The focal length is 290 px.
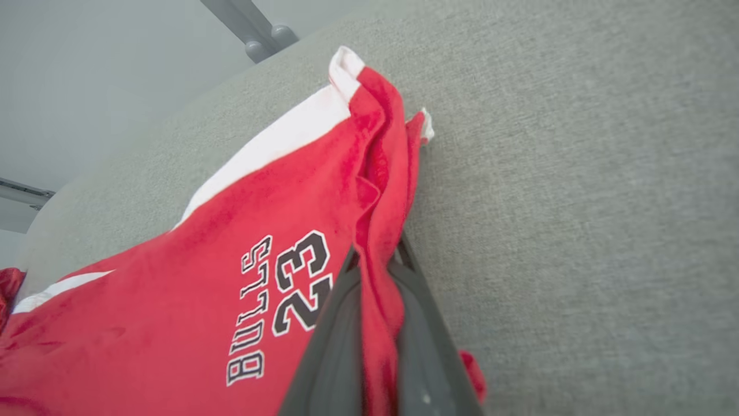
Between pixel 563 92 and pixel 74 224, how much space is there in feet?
1.652

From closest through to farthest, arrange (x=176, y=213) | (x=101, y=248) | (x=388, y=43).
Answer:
(x=388, y=43)
(x=176, y=213)
(x=101, y=248)

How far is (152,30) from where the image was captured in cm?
51.6

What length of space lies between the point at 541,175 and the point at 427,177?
51mm

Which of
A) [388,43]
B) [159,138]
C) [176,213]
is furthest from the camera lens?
[159,138]

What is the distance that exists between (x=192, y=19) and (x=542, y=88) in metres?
0.620

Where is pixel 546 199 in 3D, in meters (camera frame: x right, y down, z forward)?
(0.077, -0.003, 0.122)

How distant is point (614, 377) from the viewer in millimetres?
94

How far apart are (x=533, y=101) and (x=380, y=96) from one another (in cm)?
7.8

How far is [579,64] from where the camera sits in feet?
0.445

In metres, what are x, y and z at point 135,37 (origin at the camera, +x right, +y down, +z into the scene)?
(-0.446, -0.324, 0.525)

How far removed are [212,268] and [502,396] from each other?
0.496ft

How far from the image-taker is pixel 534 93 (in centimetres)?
14.0

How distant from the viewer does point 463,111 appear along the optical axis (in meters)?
0.153

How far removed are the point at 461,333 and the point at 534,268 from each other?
0.041 metres

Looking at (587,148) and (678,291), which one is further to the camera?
(587,148)

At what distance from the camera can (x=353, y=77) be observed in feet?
0.421

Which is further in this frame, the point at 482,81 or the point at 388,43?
the point at 388,43

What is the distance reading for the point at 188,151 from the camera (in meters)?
0.266

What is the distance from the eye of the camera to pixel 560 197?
12.0 cm

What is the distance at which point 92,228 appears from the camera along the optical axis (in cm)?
30.3

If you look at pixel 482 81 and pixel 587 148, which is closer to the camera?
pixel 587 148

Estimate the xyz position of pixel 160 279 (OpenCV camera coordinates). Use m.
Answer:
(-0.128, 0.045, 0.172)
